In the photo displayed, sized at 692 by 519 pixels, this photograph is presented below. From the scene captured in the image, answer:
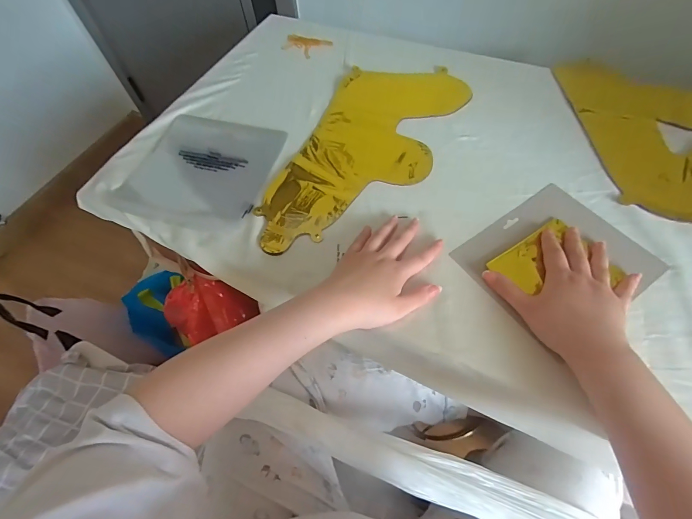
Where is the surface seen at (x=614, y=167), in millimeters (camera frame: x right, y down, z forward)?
(377, -129, 482)

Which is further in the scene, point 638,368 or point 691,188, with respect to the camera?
point 691,188

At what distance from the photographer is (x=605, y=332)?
32.6 cm

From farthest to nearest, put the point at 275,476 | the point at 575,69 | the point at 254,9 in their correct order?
the point at 254,9, the point at 575,69, the point at 275,476

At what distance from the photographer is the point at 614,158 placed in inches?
19.28

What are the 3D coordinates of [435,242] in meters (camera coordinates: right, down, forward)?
(0.111, -0.021, 0.428)

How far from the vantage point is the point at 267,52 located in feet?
2.25

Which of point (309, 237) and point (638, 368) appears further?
point (309, 237)

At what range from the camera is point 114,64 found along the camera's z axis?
4.995 ft

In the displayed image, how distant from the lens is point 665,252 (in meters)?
0.41

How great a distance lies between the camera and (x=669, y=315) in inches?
14.67

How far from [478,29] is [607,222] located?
1.896 feet

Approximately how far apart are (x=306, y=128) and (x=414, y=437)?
88.6 cm

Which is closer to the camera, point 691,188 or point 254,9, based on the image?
point 691,188

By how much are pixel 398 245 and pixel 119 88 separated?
86.40 inches

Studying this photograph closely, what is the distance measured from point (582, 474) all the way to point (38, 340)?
1.24 metres

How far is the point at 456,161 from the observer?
0.50 m

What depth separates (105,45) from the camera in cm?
147.1

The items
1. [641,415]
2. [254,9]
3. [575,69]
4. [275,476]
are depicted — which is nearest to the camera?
[641,415]

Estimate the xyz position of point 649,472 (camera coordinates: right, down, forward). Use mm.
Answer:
(241, 169, 273)

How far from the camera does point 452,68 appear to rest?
0.62 metres

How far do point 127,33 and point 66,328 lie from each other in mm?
1153

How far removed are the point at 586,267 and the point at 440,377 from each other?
20.3cm
